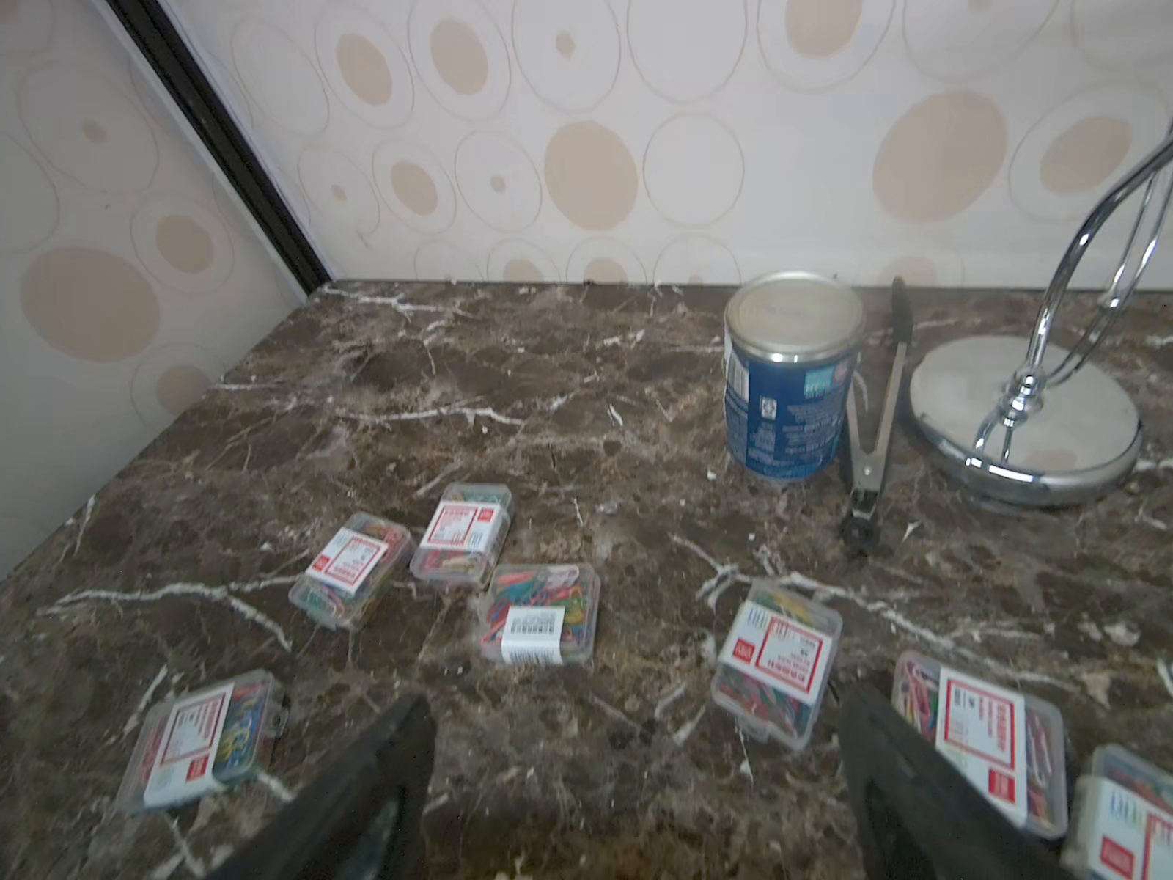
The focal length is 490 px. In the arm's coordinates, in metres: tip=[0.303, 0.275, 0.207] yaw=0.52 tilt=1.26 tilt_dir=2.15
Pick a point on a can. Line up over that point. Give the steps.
Can: at (793, 328)
Spot straight below the gripper: (709, 865)
Offset right in the image ≈ 0.080 m
Offset up in the image ≈ 0.224 m
Image right, in the arm's axes = (cos(yaw), sin(yaw)) = (cos(0.52), sin(0.52)) = (0.868, 0.497)
Image up, in the arm's axes = (-sin(yaw), cos(yaw)) = (-0.497, 0.868)
Move = offset right × image right + offset up × image up = 0.080 × (0.868, 0.497) + 0.224 × (-0.497, 0.868) = (-0.042, 0.234) m
Goal = tip + move = (0.303, 0.275) + (-0.042, 0.234) = (0.261, 0.509) m
Distance to move = √((-0.042)² + 0.234²) = 0.238 m
Lined up before the move (within 0.02 m)? 0.238 ≥ 0.02, so no
